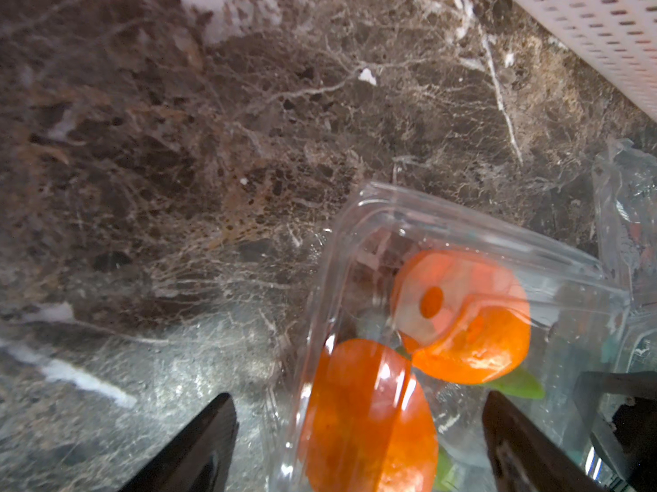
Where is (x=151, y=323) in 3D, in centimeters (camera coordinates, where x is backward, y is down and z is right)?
(-11.8, 2.7, -6.5)

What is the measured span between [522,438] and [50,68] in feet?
0.53

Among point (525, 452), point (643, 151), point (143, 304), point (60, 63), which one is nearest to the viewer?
point (525, 452)

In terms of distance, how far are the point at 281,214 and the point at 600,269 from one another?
0.33 metres

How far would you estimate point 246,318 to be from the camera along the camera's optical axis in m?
0.13

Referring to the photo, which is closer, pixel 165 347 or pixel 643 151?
pixel 165 347

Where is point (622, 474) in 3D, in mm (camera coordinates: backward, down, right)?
(-173, 136, 187)

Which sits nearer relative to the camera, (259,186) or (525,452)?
(525,452)

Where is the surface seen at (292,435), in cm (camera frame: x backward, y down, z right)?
(-15.5, 9.0, -1.7)

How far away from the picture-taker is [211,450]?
8.4 cm

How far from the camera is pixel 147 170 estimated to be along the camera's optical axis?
0.351ft

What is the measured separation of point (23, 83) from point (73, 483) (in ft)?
0.42

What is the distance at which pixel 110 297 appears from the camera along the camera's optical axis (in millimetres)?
111

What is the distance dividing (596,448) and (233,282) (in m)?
0.24

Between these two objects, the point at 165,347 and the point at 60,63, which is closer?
the point at 60,63

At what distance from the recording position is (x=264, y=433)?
148 millimetres

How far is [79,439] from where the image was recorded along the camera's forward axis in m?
0.12

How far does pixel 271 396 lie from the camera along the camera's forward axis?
14.6cm

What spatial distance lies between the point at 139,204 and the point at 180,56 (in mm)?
49

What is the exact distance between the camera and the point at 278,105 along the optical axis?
0.12 meters

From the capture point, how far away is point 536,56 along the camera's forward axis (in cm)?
17.4

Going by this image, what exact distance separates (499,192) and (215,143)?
17.0 cm

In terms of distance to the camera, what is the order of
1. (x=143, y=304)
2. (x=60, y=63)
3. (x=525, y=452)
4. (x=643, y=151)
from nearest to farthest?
(x=525, y=452)
(x=60, y=63)
(x=143, y=304)
(x=643, y=151)
